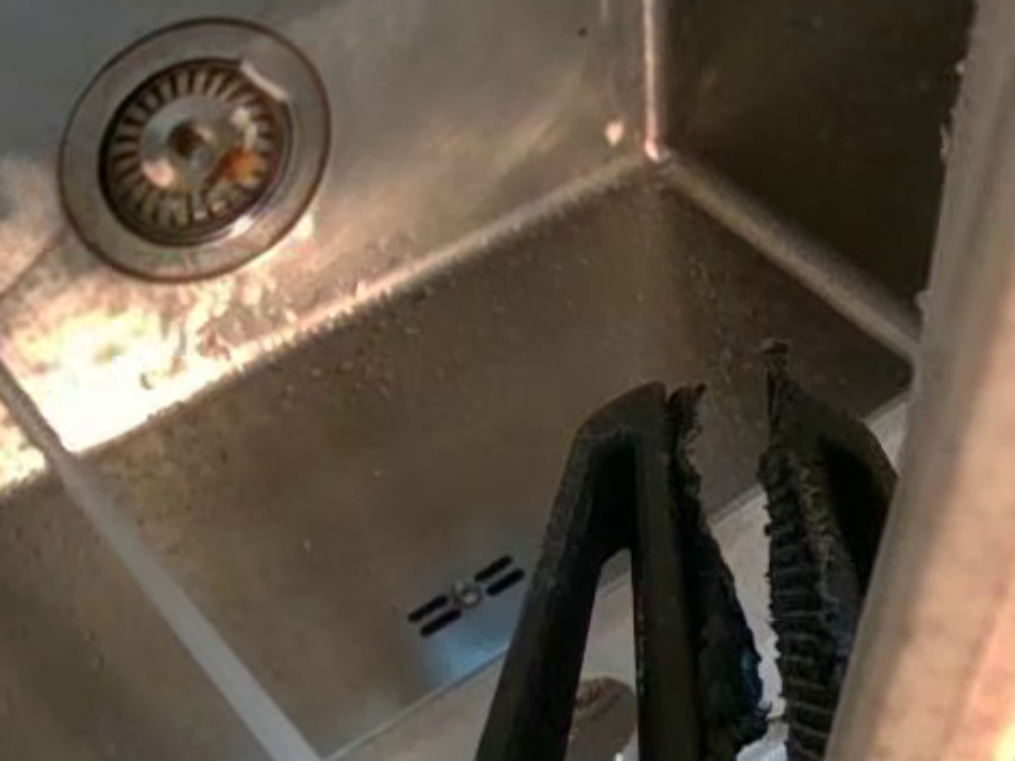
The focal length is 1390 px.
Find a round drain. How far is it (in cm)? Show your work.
Location: (197, 123)
Edges: (61, 150), (324, 150)
Size in pixels = 324 - 61 = 263 px
True size: about 11.2 cm
Depth = focal length * true size / size in pixels = 1390 * 11.2 / 263 = 59.2 cm
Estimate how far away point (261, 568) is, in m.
0.584
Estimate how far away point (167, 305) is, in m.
0.610
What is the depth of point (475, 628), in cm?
56.2
